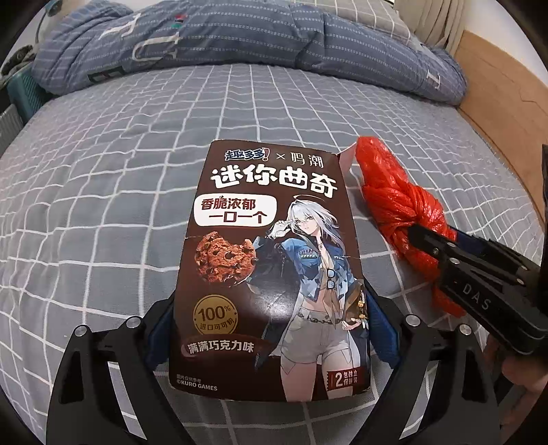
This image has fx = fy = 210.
The range from the camera to the spot at (171, 114) is 256mm.
The spot at (334, 248) appears at a camera distance of 100mm.
Seen from the camera, of the spot at (124, 200) and the spot at (343, 139) the further one is the spot at (343, 139).
The spot at (194, 232) lies at roughly 99mm from the camera.
Along the camera's viewing axis, the spot at (188, 233) is 98mm out.
Measured from the camera, the spot at (106, 305) is 104mm away.
